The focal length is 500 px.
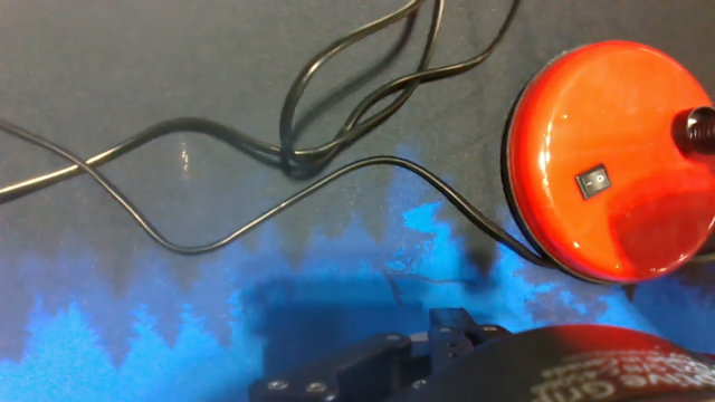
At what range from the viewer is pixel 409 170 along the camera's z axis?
28.0 centimetres

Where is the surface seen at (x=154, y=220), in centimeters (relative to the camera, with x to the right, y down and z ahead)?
(-10.1, 0.8, 24.4)

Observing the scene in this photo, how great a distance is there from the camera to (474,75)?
0.292 metres

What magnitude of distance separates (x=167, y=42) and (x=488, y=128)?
0.584 ft

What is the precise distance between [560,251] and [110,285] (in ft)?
0.761

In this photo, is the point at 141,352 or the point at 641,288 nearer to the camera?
the point at 141,352

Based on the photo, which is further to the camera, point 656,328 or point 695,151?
point 656,328

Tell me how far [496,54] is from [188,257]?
0.205 meters

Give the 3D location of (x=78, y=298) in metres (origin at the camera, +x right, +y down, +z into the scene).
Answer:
(-0.132, 0.044, 0.235)

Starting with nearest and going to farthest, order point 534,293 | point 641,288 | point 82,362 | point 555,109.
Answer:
point 82,362 < point 555,109 < point 534,293 < point 641,288

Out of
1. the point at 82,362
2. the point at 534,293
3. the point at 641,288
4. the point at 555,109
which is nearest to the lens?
the point at 82,362

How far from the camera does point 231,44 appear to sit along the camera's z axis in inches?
10.09

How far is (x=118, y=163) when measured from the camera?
0.241 metres

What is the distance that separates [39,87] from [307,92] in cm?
12.4

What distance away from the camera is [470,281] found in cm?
28.7

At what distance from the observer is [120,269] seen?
24.0cm

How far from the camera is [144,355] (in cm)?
24.1

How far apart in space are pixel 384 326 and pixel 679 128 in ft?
0.660

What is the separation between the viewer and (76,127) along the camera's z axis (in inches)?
9.31

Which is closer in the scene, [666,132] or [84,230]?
[84,230]

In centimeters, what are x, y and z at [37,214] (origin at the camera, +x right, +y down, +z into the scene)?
(-14.9, 0.5, 23.1)

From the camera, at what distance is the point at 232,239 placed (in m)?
0.253

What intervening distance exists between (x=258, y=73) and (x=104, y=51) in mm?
72
